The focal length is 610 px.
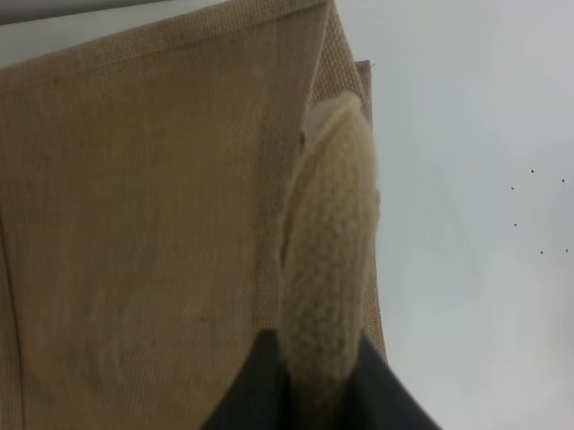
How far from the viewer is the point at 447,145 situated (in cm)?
39.1

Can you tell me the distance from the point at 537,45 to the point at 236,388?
15.30 inches

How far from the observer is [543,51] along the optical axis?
1.357 ft

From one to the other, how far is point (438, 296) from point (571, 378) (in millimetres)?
108

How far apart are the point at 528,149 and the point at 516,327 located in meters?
0.118

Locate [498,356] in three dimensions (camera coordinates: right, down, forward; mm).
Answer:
(133, 89, 383)

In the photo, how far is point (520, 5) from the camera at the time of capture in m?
0.410

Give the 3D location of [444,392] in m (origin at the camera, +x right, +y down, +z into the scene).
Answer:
(0.096, 0.108, 0.370)

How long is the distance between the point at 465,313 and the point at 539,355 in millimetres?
59

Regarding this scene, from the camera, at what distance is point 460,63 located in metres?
0.398

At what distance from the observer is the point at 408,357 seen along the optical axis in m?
0.367

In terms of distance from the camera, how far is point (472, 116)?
398mm

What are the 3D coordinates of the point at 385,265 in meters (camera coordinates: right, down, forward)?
(0.060, 0.031, 0.370)

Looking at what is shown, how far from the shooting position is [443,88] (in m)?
0.394

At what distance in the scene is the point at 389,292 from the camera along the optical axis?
1.210ft

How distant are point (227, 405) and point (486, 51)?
0.368 metres

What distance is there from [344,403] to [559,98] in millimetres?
381

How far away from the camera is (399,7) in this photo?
39.0cm
